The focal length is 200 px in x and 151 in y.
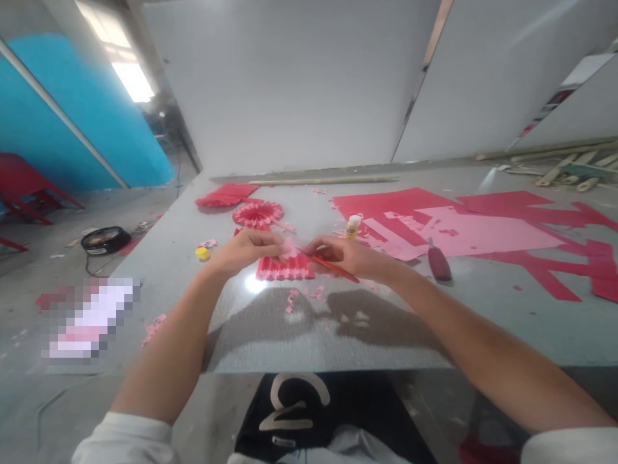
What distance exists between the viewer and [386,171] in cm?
89.1

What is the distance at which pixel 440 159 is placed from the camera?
984 mm

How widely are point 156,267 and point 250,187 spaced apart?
1.635 feet

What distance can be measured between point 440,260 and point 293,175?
26.36 inches

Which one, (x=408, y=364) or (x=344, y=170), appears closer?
(x=408, y=364)

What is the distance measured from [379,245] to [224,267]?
0.36 metres

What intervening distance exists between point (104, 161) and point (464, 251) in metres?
3.88

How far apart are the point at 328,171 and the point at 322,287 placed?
2.319 feet

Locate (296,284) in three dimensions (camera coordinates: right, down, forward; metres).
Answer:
(-0.026, 0.134, 0.390)

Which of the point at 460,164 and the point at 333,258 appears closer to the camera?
the point at 333,258

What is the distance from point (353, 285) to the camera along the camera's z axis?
39.7 cm

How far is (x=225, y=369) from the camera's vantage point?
269mm

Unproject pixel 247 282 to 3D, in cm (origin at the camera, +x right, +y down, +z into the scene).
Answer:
(-12.2, 13.3, 38.8)

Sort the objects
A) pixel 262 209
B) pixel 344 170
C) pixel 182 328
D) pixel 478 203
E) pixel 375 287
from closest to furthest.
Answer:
pixel 182 328 → pixel 375 287 → pixel 262 209 → pixel 478 203 → pixel 344 170

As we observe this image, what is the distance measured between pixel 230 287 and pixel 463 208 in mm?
679

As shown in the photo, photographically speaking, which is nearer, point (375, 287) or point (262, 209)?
point (375, 287)

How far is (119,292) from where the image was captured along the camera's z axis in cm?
33.8

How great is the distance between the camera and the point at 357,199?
687 millimetres

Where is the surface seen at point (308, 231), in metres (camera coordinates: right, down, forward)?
(-0.005, -0.002, 0.541)

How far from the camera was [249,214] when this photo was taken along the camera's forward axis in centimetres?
58.8

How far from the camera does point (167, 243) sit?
1.628 ft

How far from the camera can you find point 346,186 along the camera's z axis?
0.77 metres

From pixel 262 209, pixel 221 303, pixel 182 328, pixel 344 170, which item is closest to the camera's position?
pixel 182 328
